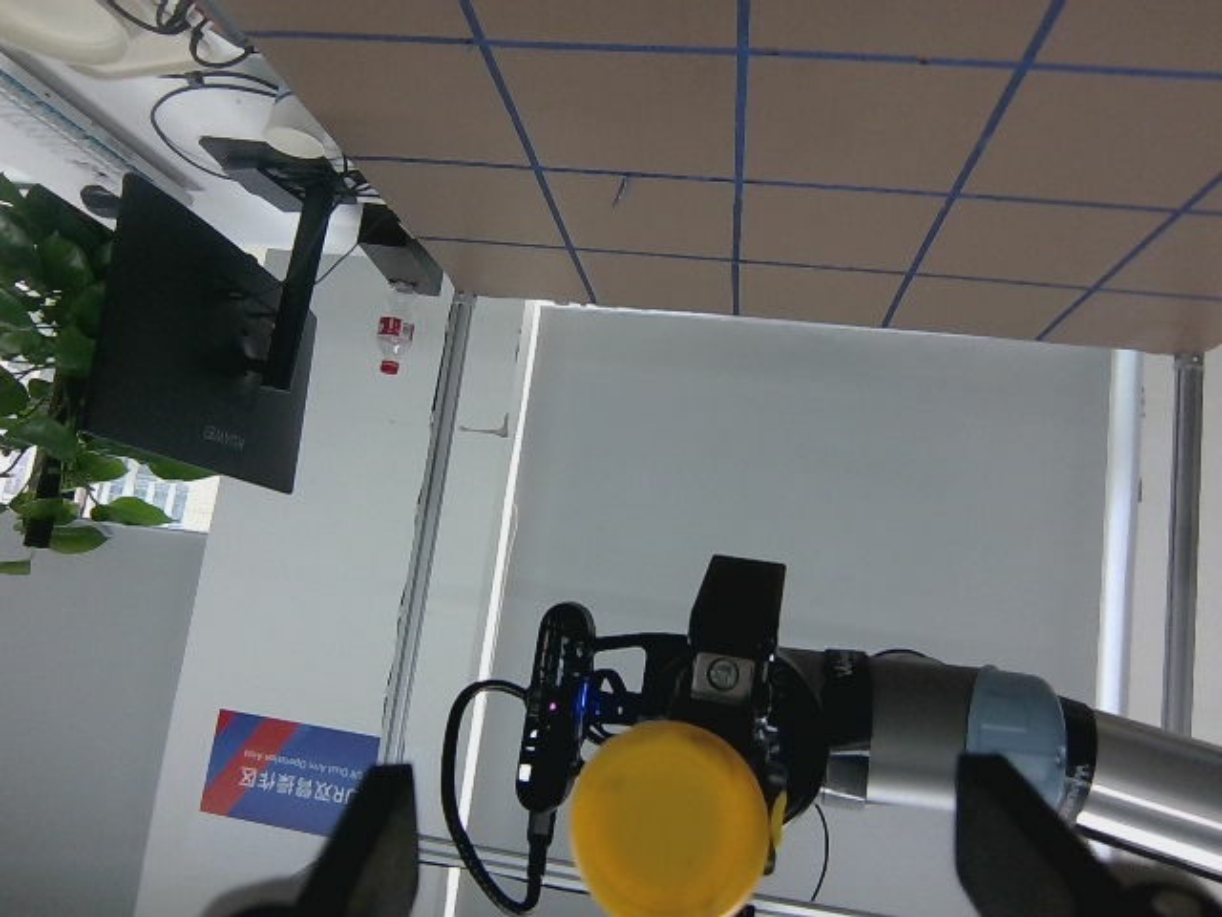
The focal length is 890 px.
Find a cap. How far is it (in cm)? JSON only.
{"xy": [671, 810], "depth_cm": 26.7}
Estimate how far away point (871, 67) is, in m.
0.79
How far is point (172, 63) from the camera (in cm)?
103.8
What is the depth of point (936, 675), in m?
0.47
